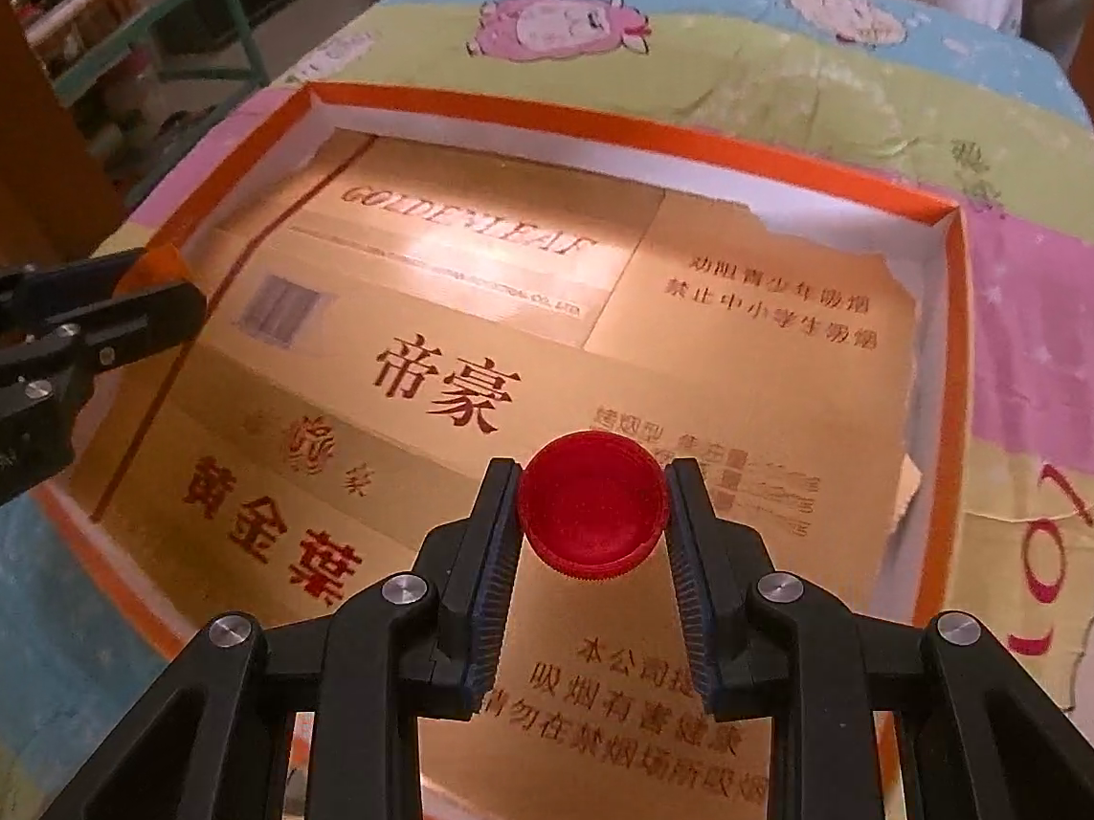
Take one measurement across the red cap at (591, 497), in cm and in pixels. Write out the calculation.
Real span ≈ 3.0 cm
Edges: (576, 432), (610, 577)
Span in the image = √((610 - 576)² + (577 - 432)²) = 149 px
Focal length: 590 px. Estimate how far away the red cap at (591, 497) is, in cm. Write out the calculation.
Distance from the camera = focal length · real span / span in the image = 590 · 3.0 / 149 = 11.9 cm
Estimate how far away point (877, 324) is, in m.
0.186
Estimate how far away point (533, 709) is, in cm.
12.7
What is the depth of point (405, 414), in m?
0.174
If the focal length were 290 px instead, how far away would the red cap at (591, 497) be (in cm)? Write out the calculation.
Distance from the camera = focal length · real span / span in the image = 290 · 3.0 / 149 = 5.8 cm
